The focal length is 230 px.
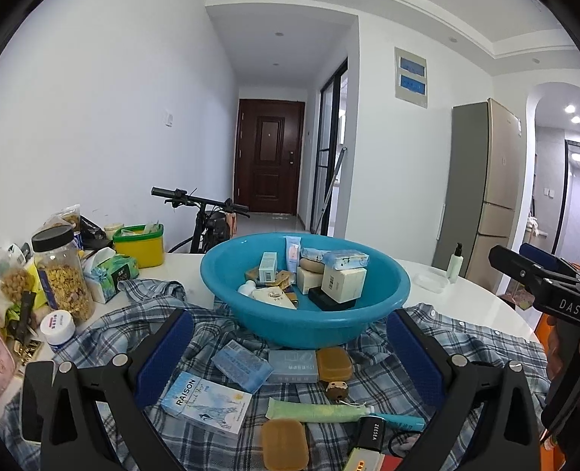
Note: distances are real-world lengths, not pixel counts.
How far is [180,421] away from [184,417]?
1.6 centimetres

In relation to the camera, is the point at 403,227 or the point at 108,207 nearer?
the point at 108,207

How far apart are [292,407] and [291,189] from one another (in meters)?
4.287

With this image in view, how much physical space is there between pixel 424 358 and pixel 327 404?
19.8cm

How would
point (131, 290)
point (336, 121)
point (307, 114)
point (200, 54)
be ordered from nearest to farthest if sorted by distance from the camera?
point (131, 290) → point (200, 54) → point (336, 121) → point (307, 114)

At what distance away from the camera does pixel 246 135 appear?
3.953 metres

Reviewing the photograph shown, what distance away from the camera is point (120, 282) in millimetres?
338

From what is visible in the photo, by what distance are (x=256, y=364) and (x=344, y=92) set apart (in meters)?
2.865

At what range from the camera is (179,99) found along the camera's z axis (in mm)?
1251

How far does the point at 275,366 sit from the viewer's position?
0.838ft

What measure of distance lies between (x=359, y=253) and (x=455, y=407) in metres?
0.386

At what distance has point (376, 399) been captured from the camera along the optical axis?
21.7cm

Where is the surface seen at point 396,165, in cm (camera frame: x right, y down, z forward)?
(83.4, -55.5, 162.5)

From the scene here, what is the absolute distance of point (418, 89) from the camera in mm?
1416

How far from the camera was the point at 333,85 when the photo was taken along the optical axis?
2324 millimetres

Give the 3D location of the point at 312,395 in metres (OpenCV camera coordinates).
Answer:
(0.027, 0.191, 0.228)

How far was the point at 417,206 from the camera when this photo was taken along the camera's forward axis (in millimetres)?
1742

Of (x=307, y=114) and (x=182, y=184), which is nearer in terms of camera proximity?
(x=182, y=184)

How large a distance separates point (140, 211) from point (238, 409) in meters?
1.134

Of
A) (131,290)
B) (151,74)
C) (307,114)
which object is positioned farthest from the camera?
(307,114)

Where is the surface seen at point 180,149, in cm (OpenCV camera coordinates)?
(-79.4, -63.1, 146.3)

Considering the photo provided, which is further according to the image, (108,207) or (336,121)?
(336,121)

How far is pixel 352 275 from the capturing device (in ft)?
1.280
